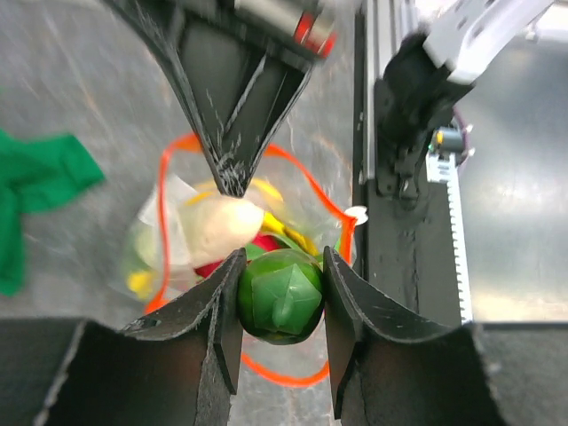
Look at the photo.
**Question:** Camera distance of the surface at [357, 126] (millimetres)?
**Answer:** ~501 millimetres

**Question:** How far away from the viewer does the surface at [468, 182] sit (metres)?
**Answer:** ~0.483 metres

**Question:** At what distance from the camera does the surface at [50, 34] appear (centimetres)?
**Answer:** ~50.8 centimetres

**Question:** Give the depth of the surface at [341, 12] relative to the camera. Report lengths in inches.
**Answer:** ~23.1 inches

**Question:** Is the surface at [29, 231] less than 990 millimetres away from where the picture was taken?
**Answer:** Yes

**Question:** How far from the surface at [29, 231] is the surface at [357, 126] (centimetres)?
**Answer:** ~43.7 centimetres

